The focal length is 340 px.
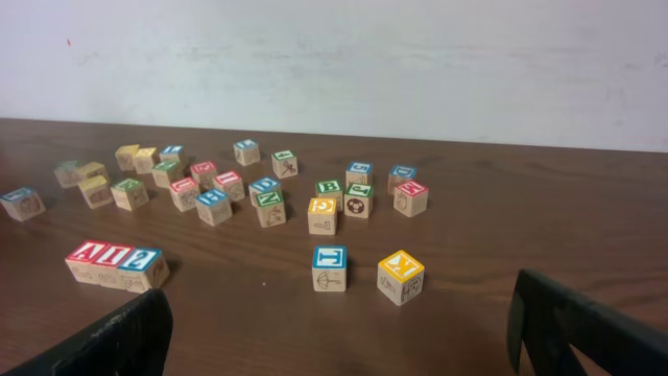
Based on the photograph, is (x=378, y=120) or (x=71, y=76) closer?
(x=378, y=120)

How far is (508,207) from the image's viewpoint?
16.47 inches

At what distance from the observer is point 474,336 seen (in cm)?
26.9

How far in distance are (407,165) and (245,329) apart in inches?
13.42

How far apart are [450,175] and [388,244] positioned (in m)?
0.182

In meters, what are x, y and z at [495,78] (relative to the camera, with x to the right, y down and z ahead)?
(0.256, -0.167, 0.523)

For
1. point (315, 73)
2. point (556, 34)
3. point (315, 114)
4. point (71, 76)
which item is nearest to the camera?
point (556, 34)

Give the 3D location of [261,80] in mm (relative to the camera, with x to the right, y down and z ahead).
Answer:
(-126, -191, 615)

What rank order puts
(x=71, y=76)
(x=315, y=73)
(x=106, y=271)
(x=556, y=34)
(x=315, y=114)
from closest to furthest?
(x=106, y=271)
(x=556, y=34)
(x=315, y=73)
(x=315, y=114)
(x=71, y=76)

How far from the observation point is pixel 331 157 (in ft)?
1.818

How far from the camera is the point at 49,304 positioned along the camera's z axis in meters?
0.313

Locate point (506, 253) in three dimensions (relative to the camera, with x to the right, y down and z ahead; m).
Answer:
(0.183, 0.069, 0.349)

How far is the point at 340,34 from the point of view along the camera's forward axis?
54.3 cm

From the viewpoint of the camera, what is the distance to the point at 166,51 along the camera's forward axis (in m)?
0.629

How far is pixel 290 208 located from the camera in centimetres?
43.3

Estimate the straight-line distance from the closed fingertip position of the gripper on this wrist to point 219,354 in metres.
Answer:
0.214

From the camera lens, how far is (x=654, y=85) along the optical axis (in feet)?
1.575

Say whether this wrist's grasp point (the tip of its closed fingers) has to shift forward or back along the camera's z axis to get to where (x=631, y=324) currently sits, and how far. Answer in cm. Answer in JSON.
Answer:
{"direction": "back", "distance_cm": 3.3}

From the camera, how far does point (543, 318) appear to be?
0.251 feet

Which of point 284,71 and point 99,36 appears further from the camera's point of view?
point 99,36

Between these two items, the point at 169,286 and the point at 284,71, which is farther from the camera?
the point at 284,71

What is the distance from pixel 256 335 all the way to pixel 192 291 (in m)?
0.085

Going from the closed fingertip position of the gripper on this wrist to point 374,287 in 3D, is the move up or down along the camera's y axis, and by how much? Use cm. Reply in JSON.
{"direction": "down", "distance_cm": 6.0}

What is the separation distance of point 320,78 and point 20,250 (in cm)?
47.2

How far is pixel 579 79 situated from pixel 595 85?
0.077 feet

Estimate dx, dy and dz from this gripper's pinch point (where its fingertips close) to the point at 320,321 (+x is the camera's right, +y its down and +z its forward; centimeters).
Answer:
(-0.8, 8.0, 19.3)

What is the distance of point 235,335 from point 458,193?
1.055ft
